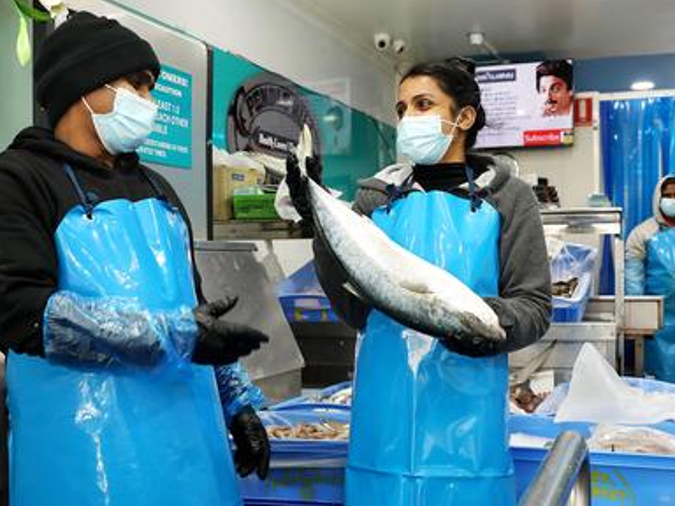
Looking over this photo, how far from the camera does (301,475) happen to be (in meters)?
1.93

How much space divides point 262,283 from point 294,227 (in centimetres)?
85

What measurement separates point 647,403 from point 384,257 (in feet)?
2.95

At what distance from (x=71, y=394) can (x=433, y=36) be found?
5749 millimetres

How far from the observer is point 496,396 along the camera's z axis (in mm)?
1673

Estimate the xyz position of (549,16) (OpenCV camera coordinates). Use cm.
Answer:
(159, -177, 598)

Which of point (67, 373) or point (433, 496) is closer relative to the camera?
point (67, 373)

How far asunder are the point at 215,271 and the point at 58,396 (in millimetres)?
1288

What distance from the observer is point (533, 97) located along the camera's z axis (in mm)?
6922

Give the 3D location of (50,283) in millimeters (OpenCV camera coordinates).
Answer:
(-452, 49, 1304)

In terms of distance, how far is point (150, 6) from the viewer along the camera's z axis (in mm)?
3936

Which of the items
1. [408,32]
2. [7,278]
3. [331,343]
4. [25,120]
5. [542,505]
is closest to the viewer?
[542,505]

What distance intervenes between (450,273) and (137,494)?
755mm

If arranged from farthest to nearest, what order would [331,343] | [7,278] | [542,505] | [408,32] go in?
[408,32] > [331,343] > [7,278] > [542,505]

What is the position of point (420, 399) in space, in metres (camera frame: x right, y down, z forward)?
(0.17, 0.30, 1.64)

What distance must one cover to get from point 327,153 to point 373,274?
4265 mm

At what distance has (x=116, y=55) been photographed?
58.1 inches

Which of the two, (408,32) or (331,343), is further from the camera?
(408,32)

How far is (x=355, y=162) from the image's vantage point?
6232mm

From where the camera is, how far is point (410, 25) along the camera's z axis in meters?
6.27

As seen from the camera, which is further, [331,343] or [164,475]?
[331,343]

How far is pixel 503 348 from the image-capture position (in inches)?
62.7

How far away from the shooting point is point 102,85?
1470mm
